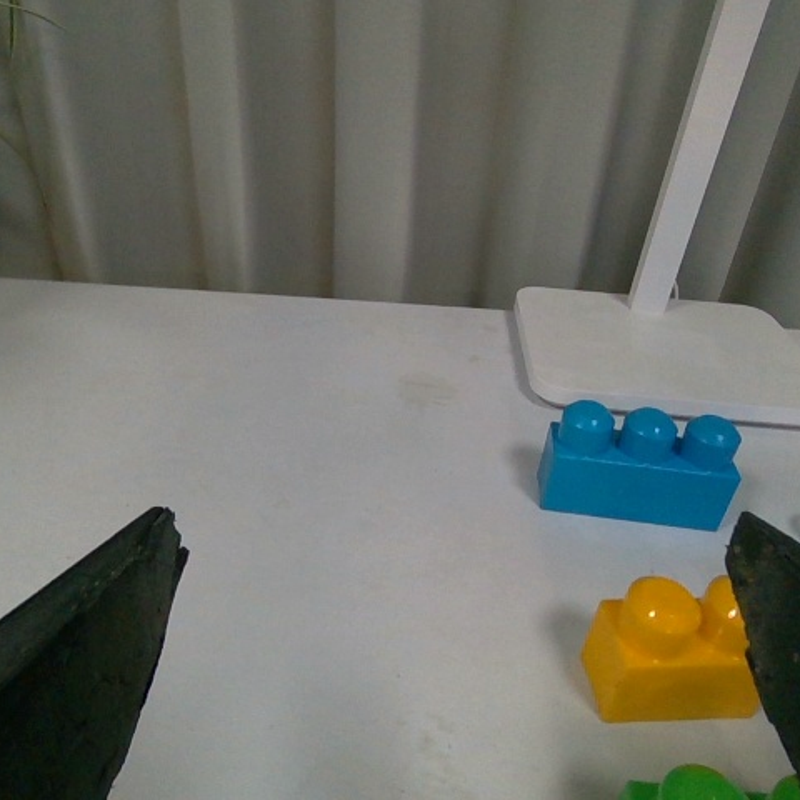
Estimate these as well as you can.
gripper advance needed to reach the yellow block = 0.086 metres.
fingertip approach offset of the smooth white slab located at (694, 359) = 0.359 metres.
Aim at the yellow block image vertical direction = Down.
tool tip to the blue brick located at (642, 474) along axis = 0.201 metres.
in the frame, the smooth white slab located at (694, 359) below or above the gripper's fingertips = Above.
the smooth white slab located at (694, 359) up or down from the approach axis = Down.
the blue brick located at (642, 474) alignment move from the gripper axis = Right by 0.123 metres, down by 0.133 metres.
